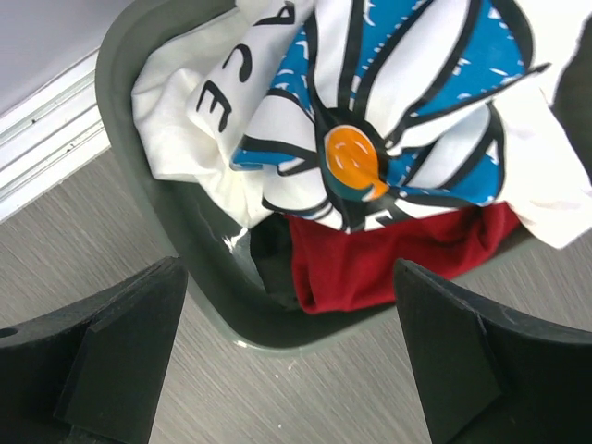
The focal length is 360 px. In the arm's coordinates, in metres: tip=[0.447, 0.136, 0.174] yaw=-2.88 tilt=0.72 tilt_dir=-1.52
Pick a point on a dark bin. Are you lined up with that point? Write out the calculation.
Dark bin: pixel (190, 226)
Spot straight below the gripper: (261, 222)
Gap right in the image ≈ -0.053 m
Gap up in the image ≈ -0.008 m
Image right, in the arm's axes = (cos(yaw), sin(yaw)) = (cos(-2.88), sin(-2.88)) = (-0.966, -0.259)
Image up, in the arm's axes = (-sin(yaw), cos(yaw)) = (0.259, -0.966)
Move = gap right × image right + gap up × image up = -0.053 × (-0.966, -0.259) + (-0.008) × (0.259, -0.966) = (0.049, 0.021) m
Target = tip + move = (0.447, 0.136) + (0.049, 0.021) = (0.496, 0.157) m
Distance to move = √(0.049² + 0.021²) = 0.053 m
Lined up (within 0.02 m)? 0.053 ≥ 0.02, so no
